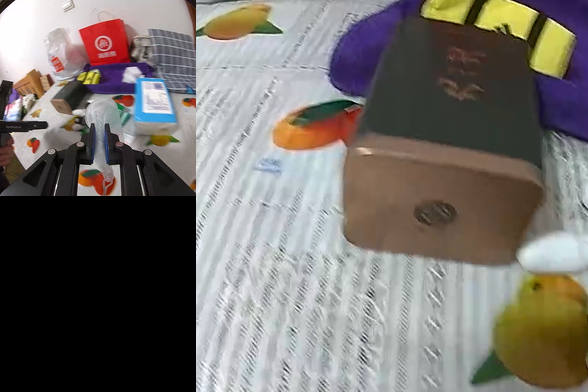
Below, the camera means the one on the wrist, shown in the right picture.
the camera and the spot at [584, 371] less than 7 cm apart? No.
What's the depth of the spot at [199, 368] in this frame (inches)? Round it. 6 in, roughly.
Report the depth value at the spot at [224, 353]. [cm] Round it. Its depth is about 17 cm.
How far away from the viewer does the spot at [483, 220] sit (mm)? 180 mm, roughly.
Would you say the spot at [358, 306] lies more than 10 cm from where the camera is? Yes.
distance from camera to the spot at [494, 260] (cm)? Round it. Roughly 20 cm.
